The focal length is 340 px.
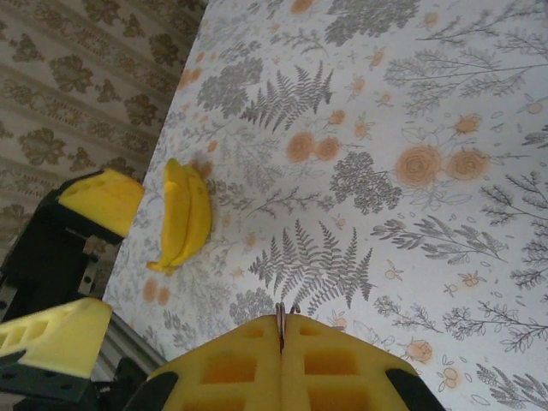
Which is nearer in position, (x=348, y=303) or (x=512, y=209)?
(x=512, y=209)

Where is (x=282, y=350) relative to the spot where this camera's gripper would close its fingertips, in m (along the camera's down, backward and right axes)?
(-0.005, 0.023, 0.000)

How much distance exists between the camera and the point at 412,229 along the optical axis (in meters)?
0.301

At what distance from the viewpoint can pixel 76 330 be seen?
0.539ft

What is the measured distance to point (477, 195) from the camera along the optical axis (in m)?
0.275

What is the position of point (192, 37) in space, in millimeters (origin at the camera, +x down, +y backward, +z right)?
(-383, -757, -192)

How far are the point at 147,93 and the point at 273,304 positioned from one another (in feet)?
1.808

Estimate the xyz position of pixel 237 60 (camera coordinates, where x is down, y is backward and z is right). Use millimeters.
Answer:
(-241, -554, -65)

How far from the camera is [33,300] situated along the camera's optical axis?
0.726 ft

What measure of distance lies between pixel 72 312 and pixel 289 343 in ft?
0.461

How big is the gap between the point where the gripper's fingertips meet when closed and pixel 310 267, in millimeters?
268

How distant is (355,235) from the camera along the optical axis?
0.334 meters

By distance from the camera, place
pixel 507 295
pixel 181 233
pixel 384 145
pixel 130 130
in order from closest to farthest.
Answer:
pixel 507 295 → pixel 384 145 → pixel 181 233 → pixel 130 130

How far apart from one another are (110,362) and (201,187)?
1.063 feet

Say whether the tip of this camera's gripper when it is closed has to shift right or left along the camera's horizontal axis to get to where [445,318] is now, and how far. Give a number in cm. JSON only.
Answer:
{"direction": "right", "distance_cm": 13.4}

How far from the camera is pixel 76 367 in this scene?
16.5 centimetres

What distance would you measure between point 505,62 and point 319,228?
22.7cm

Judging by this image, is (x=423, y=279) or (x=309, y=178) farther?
(x=309, y=178)

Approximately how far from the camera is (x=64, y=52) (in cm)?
58.6

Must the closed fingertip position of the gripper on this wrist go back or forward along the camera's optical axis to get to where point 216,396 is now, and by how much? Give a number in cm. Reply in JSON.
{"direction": "back", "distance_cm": 3.5}

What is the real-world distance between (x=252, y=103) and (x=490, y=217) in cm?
35.1

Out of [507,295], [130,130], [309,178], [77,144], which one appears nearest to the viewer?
[507,295]

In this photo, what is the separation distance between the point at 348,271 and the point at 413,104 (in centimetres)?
17.9

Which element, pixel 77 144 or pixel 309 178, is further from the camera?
pixel 77 144

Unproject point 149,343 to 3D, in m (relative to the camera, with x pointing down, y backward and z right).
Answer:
(0.206, -0.494, -0.189)

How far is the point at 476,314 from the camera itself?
0.831 feet

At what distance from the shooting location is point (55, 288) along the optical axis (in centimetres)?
23.3
